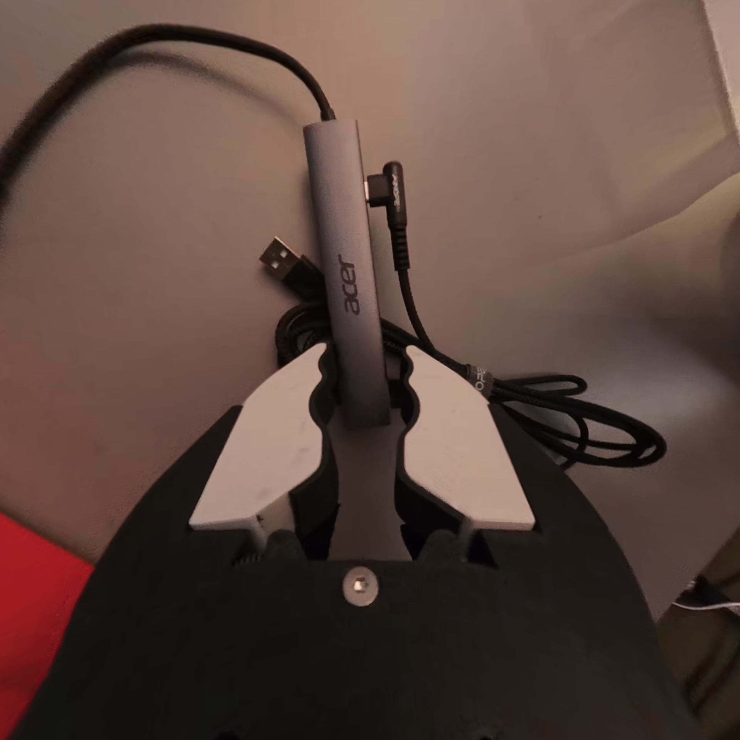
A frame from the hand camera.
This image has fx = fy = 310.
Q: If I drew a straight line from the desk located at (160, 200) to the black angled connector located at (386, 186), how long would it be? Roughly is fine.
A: The distance separating the desk located at (160, 200) and the black angled connector located at (386, 186) is roughly 9 cm.
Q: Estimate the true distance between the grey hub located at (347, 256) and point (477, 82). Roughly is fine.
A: A straight line from the grey hub located at (347, 256) to point (477, 82) would be 12 cm long.
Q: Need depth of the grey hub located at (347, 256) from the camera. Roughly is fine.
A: The estimated depth of the grey hub located at (347, 256) from the camera is 12 cm.
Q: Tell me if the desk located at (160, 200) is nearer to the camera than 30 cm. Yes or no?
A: yes
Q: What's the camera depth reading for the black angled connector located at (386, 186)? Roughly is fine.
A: The estimated depth of the black angled connector located at (386, 186) from the camera is 12 cm.
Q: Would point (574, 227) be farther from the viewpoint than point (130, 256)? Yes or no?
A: yes
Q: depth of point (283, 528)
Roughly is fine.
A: The depth of point (283, 528) is 7 cm.
